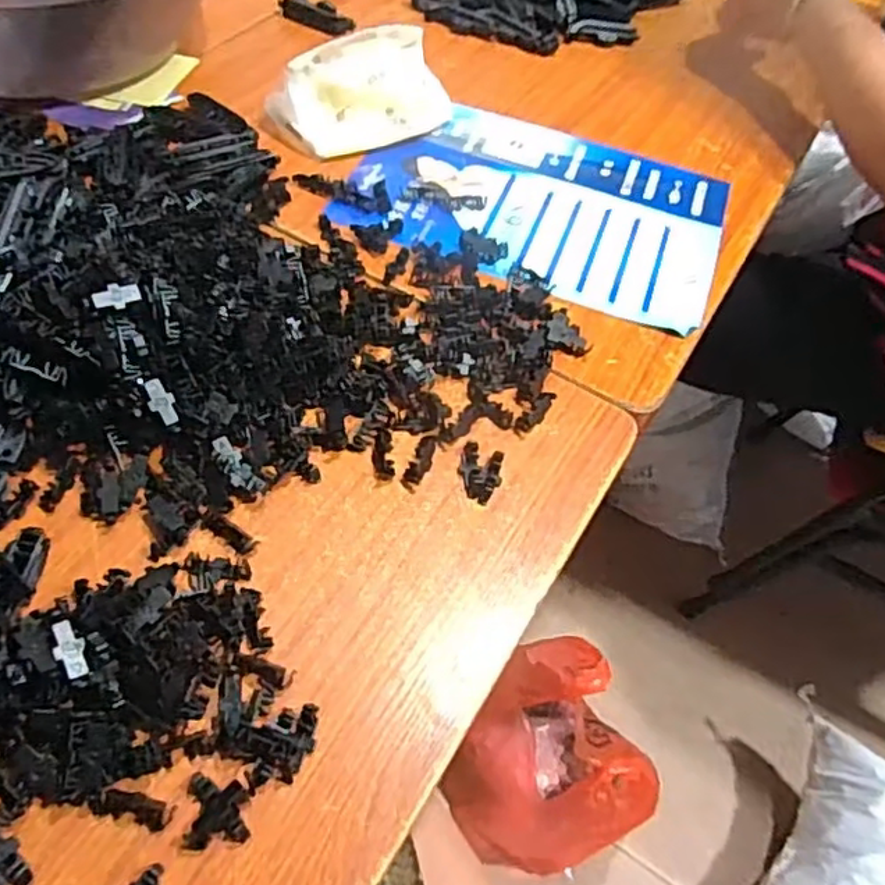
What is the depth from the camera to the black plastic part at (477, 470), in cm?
44.9
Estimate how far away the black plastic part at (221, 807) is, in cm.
33.9
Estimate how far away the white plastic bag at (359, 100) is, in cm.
63.6
